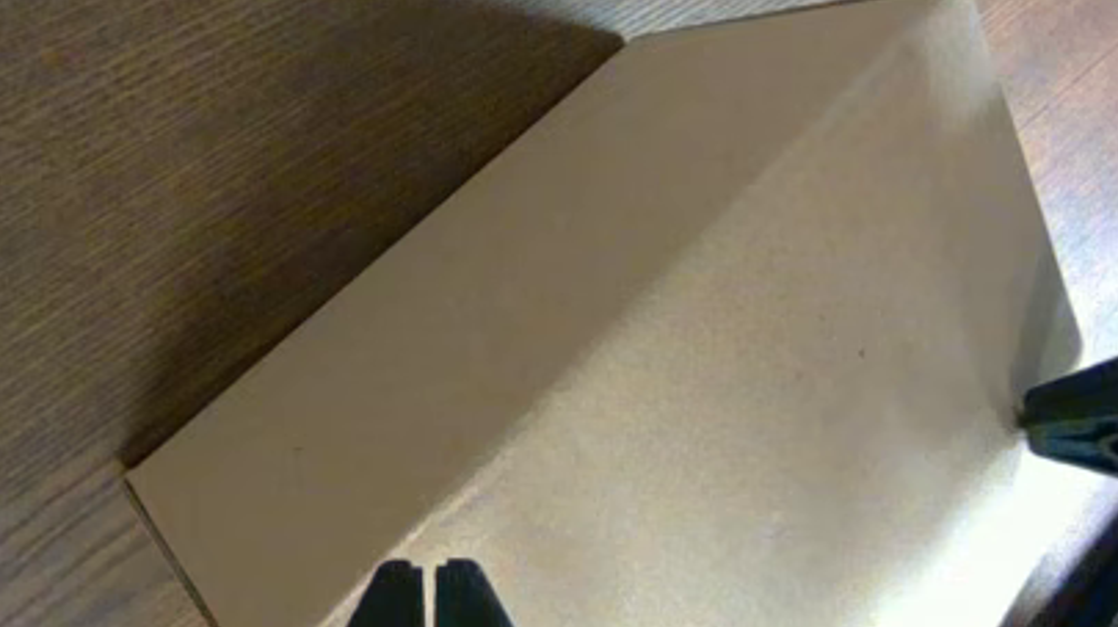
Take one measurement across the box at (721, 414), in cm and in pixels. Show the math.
Real span: about 22.2 cm
Edge pixels: (147, 512), (1075, 354)
Span in the image = sqrt((1075 - 147)^2 + (512 - 354)^2) = 941 px
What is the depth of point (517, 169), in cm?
23.6
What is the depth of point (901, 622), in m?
0.188
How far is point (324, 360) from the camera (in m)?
0.204
